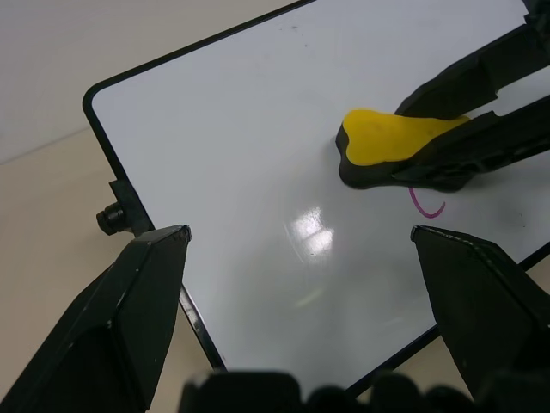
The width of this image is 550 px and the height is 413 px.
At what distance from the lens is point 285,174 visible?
17.6cm

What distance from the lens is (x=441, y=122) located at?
0.578 feet

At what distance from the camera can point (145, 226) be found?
0.161m

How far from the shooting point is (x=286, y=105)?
7.48 inches

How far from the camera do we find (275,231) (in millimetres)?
165

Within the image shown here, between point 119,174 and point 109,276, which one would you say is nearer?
point 109,276

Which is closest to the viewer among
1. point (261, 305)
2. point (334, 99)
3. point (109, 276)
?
point (109, 276)

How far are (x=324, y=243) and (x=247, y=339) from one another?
0.057m

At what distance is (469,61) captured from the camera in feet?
0.490

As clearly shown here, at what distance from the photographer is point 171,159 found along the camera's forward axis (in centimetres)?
17.5

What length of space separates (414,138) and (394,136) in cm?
1.1

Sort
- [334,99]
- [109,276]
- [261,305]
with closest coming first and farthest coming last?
[109,276], [261,305], [334,99]

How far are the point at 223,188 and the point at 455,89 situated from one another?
12.1 centimetres

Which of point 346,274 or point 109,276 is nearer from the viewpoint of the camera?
point 109,276

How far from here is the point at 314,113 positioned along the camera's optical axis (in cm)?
18.9

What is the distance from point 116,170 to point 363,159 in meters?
0.123

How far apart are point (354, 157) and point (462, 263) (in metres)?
0.088

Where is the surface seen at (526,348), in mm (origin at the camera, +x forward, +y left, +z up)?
(62, -46, -26)

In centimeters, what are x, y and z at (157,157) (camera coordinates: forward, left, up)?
(17.5, 6.1, 2.6)

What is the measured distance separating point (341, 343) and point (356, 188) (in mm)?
76

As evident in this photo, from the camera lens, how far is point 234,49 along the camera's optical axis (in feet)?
0.660

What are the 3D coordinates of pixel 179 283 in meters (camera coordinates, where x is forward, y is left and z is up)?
(0.096, 0.027, -0.022)

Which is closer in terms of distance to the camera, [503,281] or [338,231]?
[503,281]
